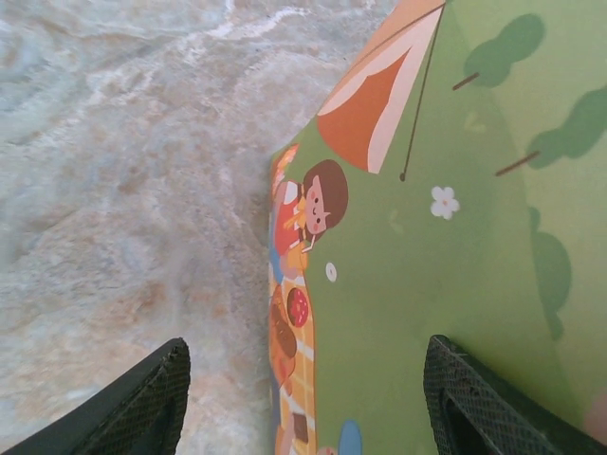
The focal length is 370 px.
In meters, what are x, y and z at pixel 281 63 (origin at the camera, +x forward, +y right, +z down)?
(0.263, -0.015, -0.118)

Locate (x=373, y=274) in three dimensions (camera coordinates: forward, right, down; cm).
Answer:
(11.7, 2.2, 1.4)

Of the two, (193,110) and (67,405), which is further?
(193,110)

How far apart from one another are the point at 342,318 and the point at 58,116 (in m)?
0.18

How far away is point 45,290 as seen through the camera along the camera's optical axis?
0.17 m

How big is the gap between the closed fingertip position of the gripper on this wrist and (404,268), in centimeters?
3.7

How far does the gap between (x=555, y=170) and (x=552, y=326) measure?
0.101ft

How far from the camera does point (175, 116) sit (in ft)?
0.71

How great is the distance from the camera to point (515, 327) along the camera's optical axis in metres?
0.08

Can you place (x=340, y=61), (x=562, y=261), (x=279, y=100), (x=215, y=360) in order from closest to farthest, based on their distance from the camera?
(x=562, y=261) < (x=215, y=360) < (x=279, y=100) < (x=340, y=61)

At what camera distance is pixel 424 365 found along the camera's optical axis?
0.325 ft

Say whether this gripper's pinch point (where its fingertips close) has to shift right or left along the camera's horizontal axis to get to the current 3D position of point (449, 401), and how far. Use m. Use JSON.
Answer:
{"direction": "right", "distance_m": 0.031}

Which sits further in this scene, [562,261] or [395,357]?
[395,357]

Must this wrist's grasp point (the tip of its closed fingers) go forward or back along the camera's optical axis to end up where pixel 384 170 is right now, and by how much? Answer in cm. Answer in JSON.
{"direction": "forward", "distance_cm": 1.8}

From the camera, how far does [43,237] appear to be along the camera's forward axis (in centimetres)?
17.2

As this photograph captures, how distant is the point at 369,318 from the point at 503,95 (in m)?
0.07

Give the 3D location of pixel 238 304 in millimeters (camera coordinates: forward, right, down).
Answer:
(201, -35, 41)

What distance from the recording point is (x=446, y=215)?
9.4cm

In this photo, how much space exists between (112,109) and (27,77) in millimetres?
42

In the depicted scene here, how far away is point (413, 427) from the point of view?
0.335ft

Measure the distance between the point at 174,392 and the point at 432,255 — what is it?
2.84 inches

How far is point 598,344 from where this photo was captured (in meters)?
0.07

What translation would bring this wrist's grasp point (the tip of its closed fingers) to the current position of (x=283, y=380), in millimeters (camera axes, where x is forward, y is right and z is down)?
(75, -10, 37)

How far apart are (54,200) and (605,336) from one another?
8.28 inches

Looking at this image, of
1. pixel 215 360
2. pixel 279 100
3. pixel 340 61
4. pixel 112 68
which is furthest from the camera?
pixel 340 61

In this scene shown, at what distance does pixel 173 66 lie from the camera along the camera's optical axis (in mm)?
227
